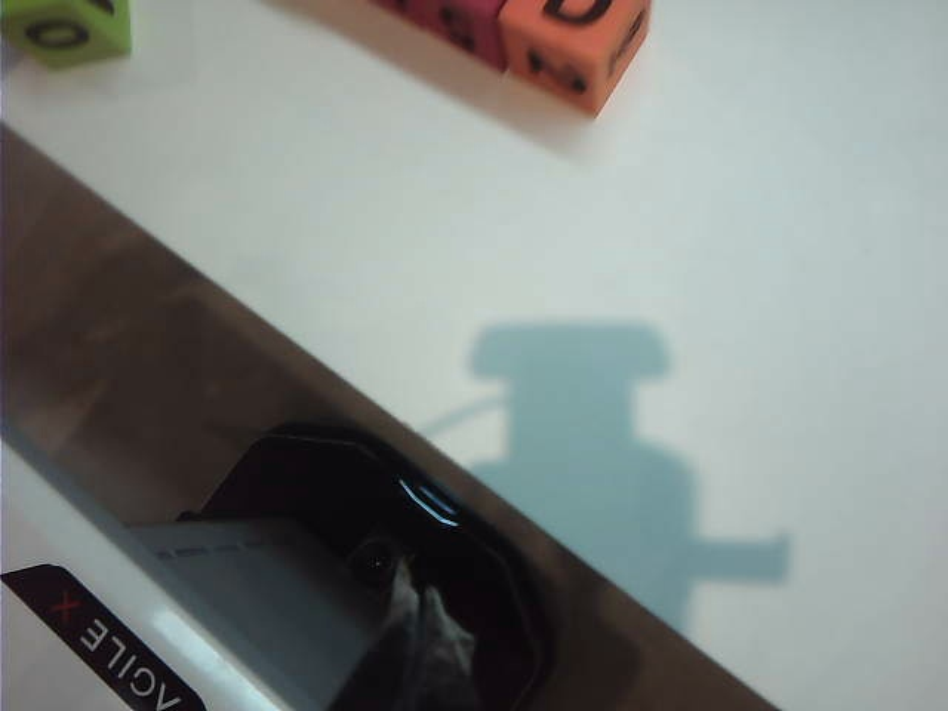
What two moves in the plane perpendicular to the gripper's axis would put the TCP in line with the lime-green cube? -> For the TCP to aim directly at the lime-green cube, the required in-plane correction is 0.218 metres left and 0.040 metres up.
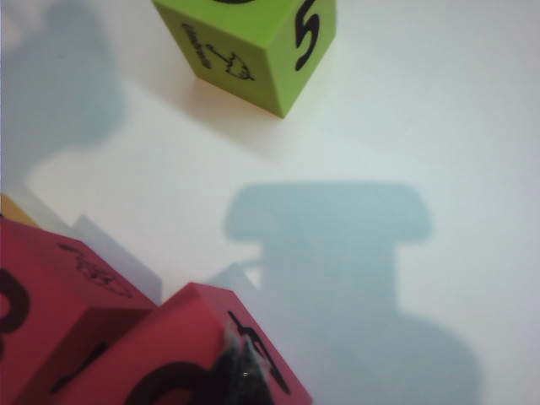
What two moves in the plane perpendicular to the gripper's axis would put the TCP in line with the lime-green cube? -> For the TCP to aim directly at the lime-green cube, the required in-plane correction is 0.001 metres right and 0.057 metres up.
